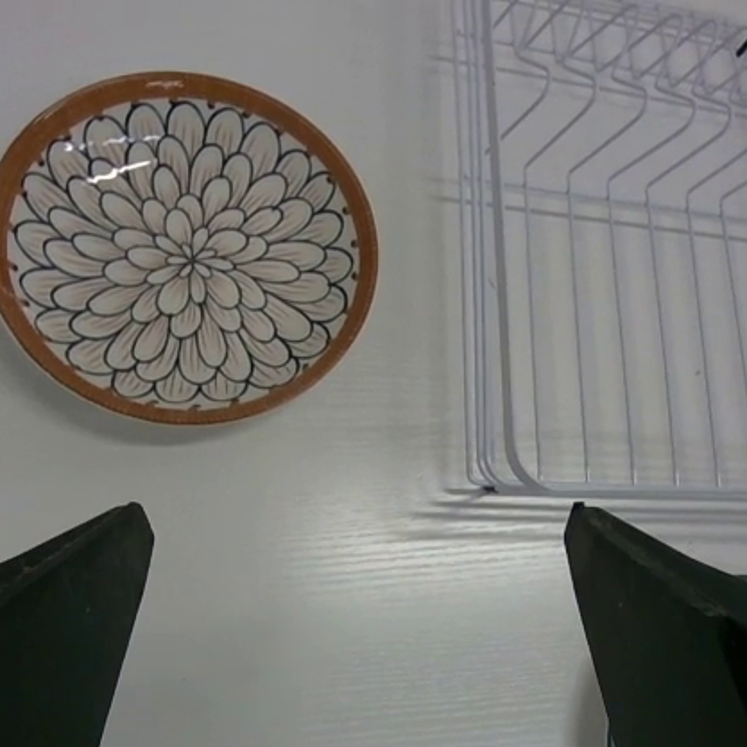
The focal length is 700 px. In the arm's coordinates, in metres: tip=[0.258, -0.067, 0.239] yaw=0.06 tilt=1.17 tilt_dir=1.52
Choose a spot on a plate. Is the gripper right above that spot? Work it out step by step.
Plate: at (178, 231)
Spot straight below the gripper: (262, 591)
Gap right in the image ≈ -0.057 m
Gap up in the image ≈ 0.197 m
Image right, in the arm's axes = (cos(yaw), sin(yaw)) = (cos(0.06), sin(0.06)) = (0.998, 0.060)
Image up, in the arm's axes = (-sin(yaw), cos(yaw)) = (-0.060, 0.998)
Move = gap right * image right + gap up * image up = -0.057 * (0.998, 0.060) + 0.197 * (-0.060, 0.998) = (-0.069, 0.193) m
Target = tip + move = (0.258, -0.067) + (-0.069, 0.193) = (0.189, 0.126) m
Length of the move = sqrt((-0.069)^2 + 0.193^2) = 0.205 m
Lined up (within 0.02 m)? 0.205 >= 0.02, so no
